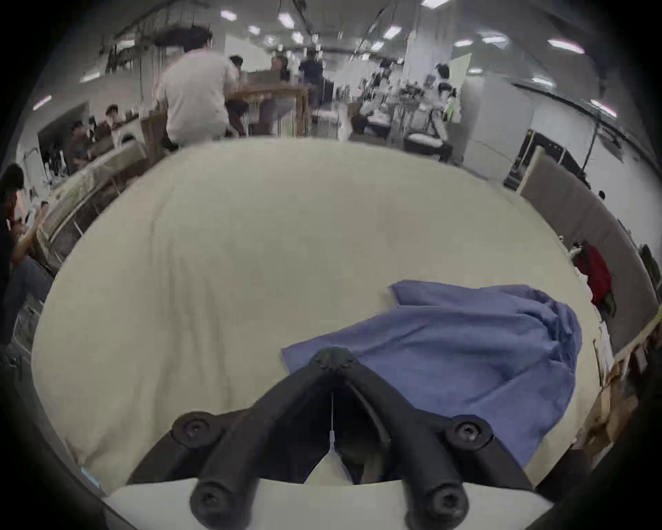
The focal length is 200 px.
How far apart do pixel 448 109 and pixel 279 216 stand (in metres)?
3.401

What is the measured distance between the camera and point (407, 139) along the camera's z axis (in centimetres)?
231.3

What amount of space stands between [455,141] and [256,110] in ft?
9.753

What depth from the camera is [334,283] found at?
0.250 m

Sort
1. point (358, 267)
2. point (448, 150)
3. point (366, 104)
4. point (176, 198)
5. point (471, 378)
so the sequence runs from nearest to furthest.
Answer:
point (471, 378) < point (358, 267) < point (176, 198) < point (448, 150) < point (366, 104)

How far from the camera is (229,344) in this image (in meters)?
0.182

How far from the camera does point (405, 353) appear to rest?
172mm

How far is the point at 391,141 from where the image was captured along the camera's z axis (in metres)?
2.826

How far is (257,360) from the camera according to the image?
6.93 inches

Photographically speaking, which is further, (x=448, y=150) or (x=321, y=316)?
(x=448, y=150)

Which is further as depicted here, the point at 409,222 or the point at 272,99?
the point at 272,99

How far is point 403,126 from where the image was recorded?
2.735m

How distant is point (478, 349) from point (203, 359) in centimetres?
29.6

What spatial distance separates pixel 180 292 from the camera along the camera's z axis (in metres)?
0.212

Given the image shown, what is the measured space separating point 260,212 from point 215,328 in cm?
22.3

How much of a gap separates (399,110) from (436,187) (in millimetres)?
3305

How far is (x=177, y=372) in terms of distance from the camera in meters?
0.148

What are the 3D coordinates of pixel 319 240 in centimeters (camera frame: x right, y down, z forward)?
(-1.9, -3.9, 30.2)

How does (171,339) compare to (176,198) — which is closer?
(171,339)

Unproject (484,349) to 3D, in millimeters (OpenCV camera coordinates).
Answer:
(168, 92, 159)

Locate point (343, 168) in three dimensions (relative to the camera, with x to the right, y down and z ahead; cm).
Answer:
(3.4, -27.5, 51.3)

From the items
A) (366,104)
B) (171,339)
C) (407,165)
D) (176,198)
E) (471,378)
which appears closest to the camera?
(471,378)

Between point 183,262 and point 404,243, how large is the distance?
360mm
